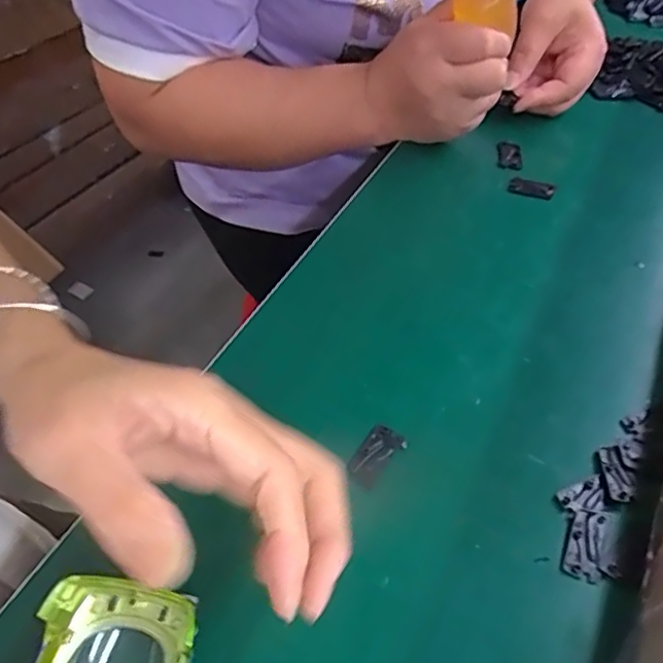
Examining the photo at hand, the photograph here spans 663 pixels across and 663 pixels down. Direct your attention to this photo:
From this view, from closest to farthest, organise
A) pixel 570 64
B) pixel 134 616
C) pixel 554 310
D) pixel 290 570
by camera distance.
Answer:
pixel 290 570
pixel 134 616
pixel 554 310
pixel 570 64

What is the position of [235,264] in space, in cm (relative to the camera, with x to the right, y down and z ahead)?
(-11.3, -7.9, 74.8)

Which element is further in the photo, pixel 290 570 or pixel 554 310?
pixel 554 310

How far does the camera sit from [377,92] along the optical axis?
46.2cm

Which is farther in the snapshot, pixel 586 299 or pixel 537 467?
pixel 586 299

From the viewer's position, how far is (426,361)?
34.2 cm

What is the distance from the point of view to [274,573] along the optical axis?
0.629 ft

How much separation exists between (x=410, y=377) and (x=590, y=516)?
117mm

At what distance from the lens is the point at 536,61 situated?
0.507 metres

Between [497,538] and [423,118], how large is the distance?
0.306 m

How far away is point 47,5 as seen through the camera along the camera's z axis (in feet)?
3.820

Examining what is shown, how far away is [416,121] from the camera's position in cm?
45.3

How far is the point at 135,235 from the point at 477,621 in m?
1.398

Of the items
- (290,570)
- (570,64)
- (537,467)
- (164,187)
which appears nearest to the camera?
(290,570)

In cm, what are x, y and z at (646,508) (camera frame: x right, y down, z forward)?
(15.1, 8.5, 27.7)

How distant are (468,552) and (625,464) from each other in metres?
0.095

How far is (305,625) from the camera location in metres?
0.247

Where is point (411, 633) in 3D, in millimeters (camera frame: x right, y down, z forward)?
(34, 127, 248)

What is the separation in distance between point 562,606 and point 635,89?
0.474 meters

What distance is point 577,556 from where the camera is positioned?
26.4 cm

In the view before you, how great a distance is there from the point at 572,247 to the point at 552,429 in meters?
0.159

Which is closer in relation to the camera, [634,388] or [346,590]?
[346,590]

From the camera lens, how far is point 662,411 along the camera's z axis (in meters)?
0.314
